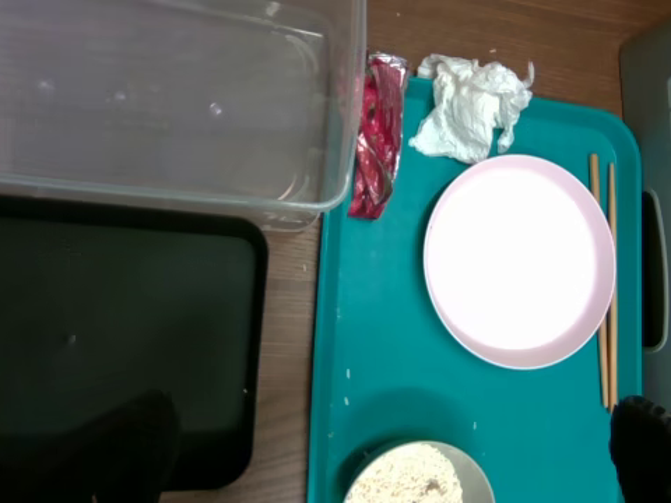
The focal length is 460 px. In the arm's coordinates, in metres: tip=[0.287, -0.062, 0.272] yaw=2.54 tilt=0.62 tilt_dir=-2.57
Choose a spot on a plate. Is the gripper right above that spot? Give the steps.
Plate: pixel (517, 243)
Spot straight below the gripper: (303, 332)
Gap right in the image: about 0.191 m
Gap up in the image: about 0.079 m
Image right, in the arm's axes = (cos(yaw), sin(yaw)) = (cos(2.54), sin(2.54)) = (-0.824, 0.566)
Image up, in the arm's axes = (-sin(yaw), cos(yaw)) = (-0.566, -0.824)
Move = gap right * image right + gap up * image up = 0.191 * (-0.824, 0.566) + 0.079 * (-0.566, -0.824) = (-0.202, 0.043) m
New position = tip + move = (0.287, -0.062) + (-0.202, 0.043) = (0.085, -0.019) m
Distance to move = sqrt((-0.202)^2 + 0.043^2) = 0.207 m
Lined up (within 0.02 m)? 0.207 >= 0.02, so no
